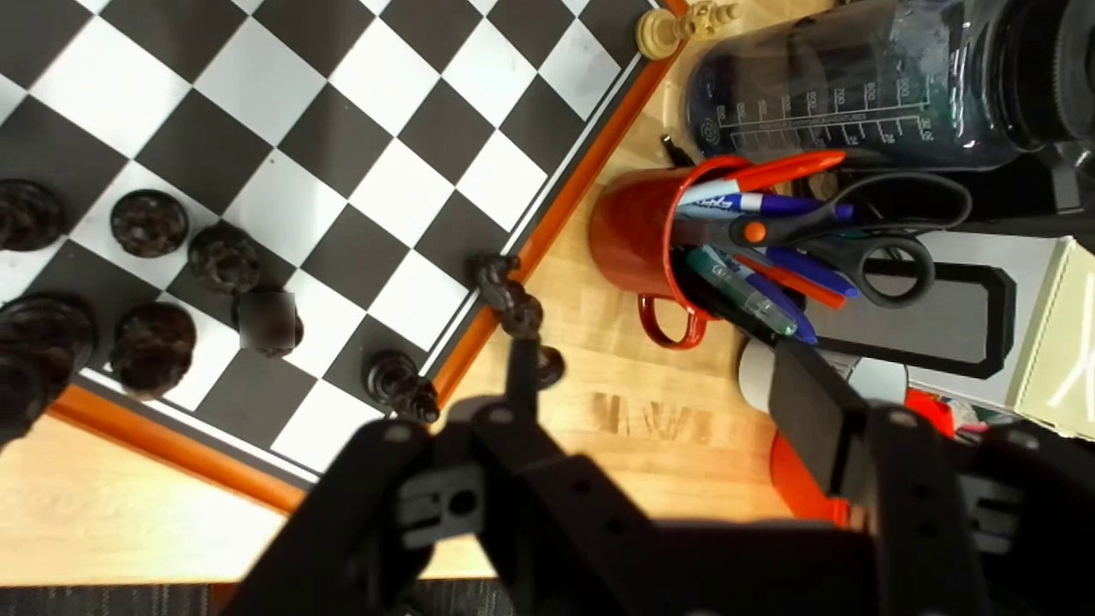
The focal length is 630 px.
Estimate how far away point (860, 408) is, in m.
0.130
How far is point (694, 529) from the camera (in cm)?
9.4
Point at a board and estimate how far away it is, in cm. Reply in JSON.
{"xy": [374, 129], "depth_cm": 30.5}
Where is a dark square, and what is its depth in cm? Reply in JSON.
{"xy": [336, 142], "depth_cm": 29.8}
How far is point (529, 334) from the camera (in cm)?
34.8
